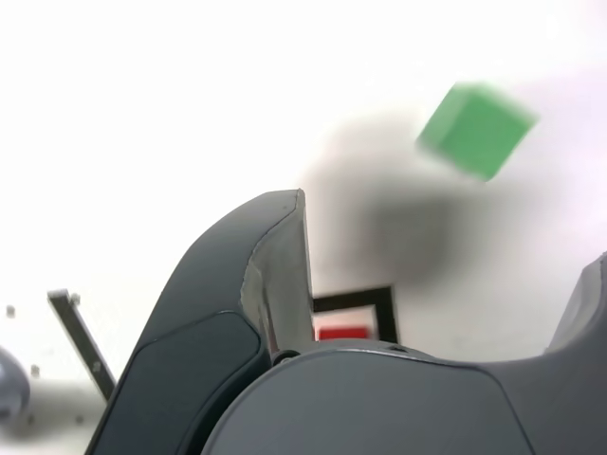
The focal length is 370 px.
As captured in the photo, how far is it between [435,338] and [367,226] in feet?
0.392

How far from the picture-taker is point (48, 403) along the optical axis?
0.363 meters

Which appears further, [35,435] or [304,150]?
[35,435]

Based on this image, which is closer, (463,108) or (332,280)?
(463,108)

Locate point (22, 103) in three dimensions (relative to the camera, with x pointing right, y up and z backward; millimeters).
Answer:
(-191, 85, -252)

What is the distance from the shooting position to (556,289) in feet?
0.936

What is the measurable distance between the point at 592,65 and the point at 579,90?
0.047 ft

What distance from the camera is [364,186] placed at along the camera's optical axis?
0.859 feet

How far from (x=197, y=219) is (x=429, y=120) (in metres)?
0.178

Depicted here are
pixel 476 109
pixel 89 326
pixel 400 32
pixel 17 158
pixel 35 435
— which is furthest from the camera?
pixel 35 435

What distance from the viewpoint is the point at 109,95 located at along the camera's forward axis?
246mm

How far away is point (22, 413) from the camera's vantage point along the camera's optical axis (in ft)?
1.204

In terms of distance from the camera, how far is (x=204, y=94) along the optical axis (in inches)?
9.58

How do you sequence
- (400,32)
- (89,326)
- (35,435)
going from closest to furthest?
(400,32) → (89,326) → (35,435)

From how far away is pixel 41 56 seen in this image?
0.784 ft

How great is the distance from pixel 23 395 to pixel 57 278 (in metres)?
0.143

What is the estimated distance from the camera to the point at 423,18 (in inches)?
8.65

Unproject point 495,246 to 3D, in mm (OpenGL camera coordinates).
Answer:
(145, -14, -274)

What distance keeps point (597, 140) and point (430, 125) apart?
113 millimetres

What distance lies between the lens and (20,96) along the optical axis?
9.83 inches

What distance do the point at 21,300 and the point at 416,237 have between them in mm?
334

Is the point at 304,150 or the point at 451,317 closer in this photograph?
the point at 304,150

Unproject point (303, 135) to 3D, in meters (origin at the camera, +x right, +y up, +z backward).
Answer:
(0.002, 0.063, -0.250)
